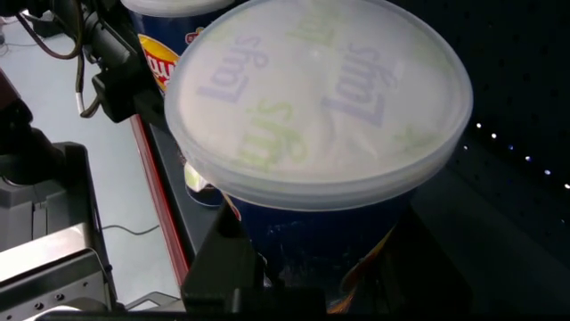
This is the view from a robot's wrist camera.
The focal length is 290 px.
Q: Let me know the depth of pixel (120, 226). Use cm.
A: approximately 125.1cm
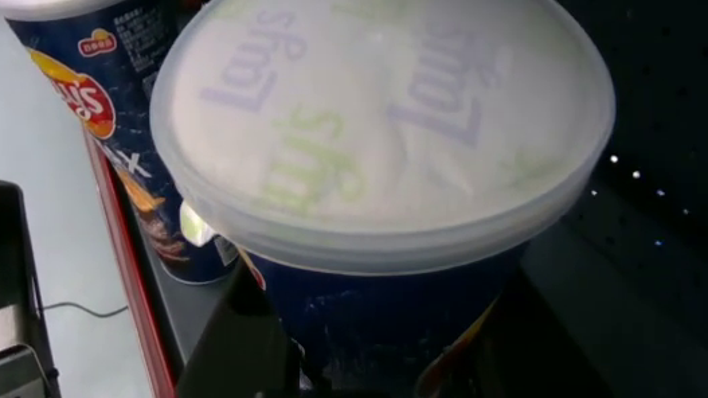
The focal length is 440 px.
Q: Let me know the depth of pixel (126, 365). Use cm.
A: approximately 110.9cm
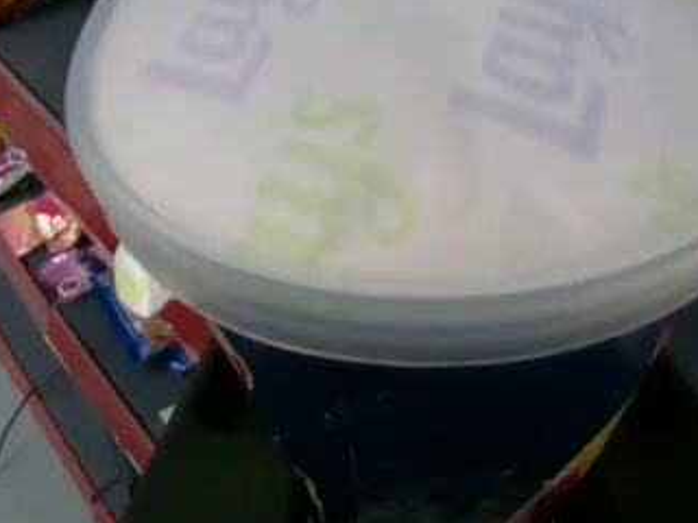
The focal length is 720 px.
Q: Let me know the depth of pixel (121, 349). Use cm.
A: approximately 84.1cm
